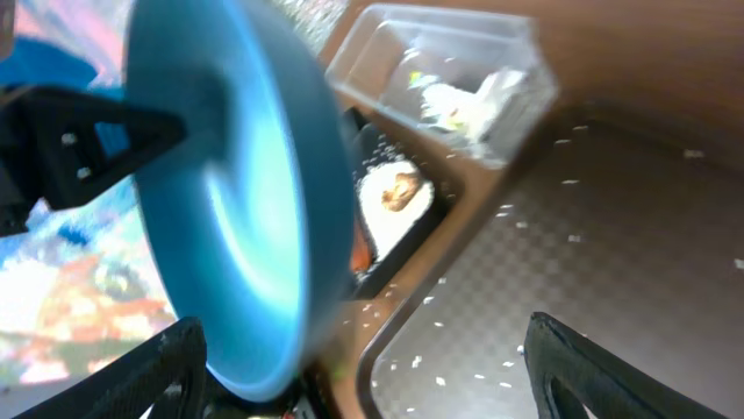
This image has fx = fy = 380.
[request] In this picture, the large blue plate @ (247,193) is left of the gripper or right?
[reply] Left
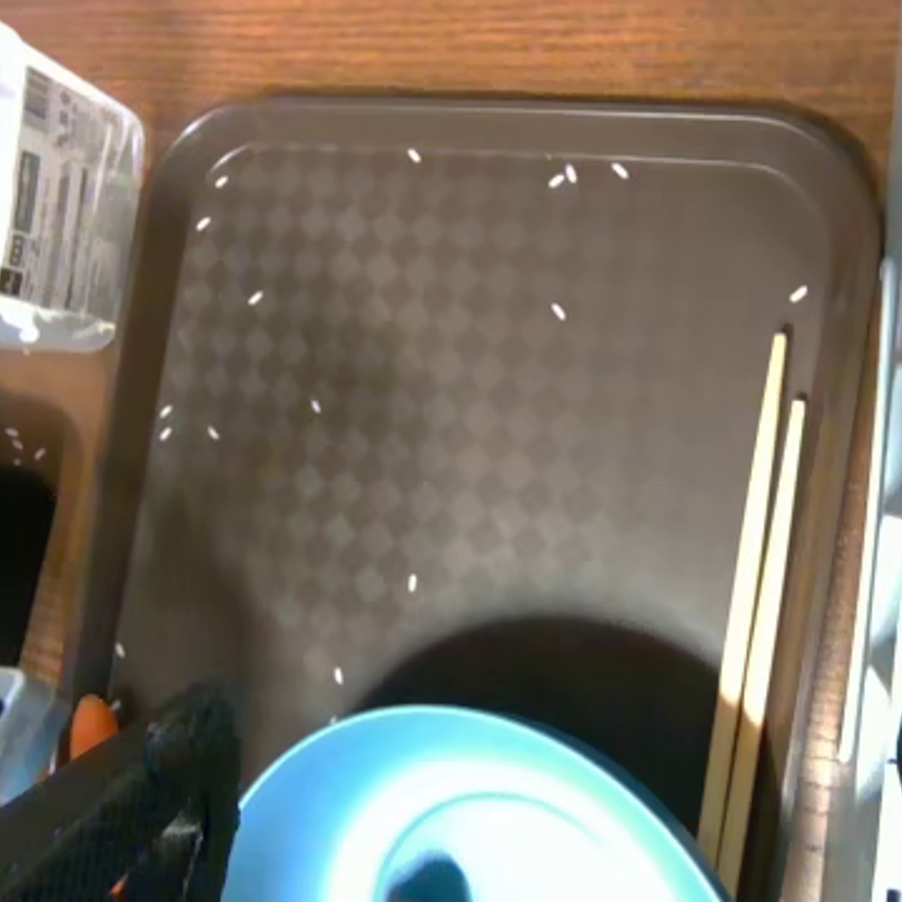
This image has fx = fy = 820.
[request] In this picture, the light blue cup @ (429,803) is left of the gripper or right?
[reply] Left
